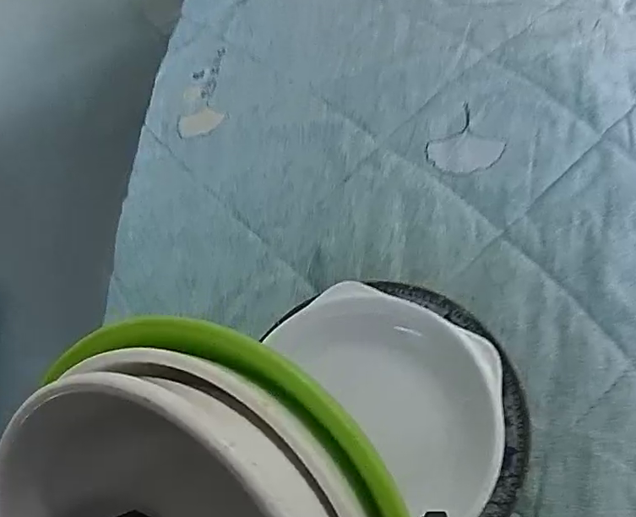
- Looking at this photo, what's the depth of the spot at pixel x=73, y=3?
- 78.7 cm
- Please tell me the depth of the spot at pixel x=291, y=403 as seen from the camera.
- 9.6 cm
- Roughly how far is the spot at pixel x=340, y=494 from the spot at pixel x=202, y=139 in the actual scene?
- 37.5 cm
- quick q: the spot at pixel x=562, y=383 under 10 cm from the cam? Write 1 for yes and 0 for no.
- 0
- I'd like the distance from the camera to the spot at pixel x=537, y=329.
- 26.6 cm
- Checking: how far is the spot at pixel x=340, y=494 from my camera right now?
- 8.5 cm
